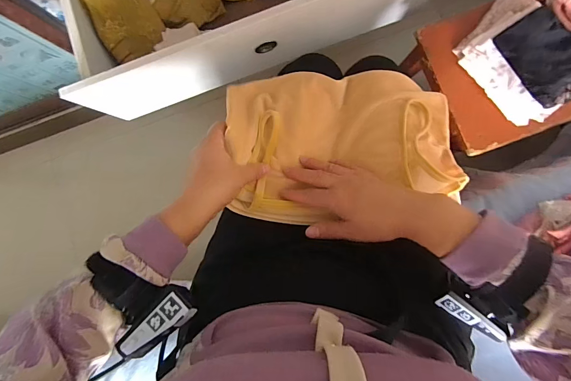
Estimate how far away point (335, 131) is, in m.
0.394
